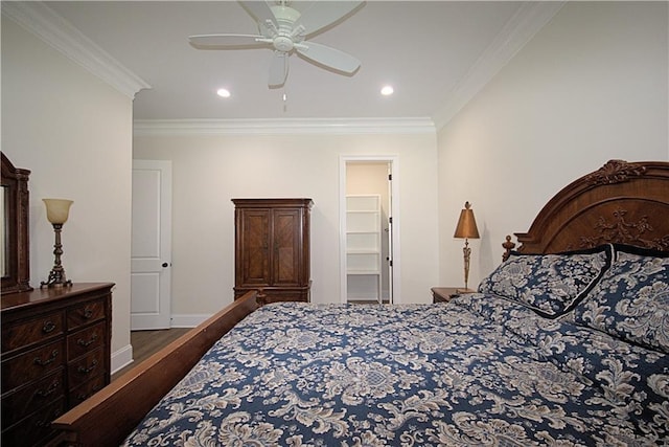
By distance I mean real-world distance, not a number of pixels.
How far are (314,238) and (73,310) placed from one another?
264 cm

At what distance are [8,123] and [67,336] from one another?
1416 millimetres

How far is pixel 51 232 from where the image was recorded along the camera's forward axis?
232 centimetres

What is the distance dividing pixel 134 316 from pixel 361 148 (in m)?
3.69

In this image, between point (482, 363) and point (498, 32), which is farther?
point (498, 32)

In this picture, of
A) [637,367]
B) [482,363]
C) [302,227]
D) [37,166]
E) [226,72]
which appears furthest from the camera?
[302,227]

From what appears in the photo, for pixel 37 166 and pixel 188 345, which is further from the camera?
pixel 37 166

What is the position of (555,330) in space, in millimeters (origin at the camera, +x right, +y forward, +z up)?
(866, 1219, -418)

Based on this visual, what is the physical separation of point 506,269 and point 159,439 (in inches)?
74.1

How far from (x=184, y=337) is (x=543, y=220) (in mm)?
2178

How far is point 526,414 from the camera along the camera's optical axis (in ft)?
2.72

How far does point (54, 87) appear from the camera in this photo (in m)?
2.32

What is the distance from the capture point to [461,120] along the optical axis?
340 centimetres

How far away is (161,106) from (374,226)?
12.4ft

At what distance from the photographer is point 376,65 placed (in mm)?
2779

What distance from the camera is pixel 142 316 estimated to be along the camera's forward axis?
4020 mm

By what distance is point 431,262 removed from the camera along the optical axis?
13.6ft

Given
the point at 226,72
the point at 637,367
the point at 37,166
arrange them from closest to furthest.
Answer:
1. the point at 637,367
2. the point at 37,166
3. the point at 226,72

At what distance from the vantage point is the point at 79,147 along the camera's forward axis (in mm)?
2531

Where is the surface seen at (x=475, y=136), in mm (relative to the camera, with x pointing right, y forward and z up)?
(1391, 3078, 859)

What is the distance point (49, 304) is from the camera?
1.77 metres

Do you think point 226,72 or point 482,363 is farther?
point 226,72

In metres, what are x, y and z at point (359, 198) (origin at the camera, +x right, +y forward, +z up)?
(0.46, 5.82, 0.47)
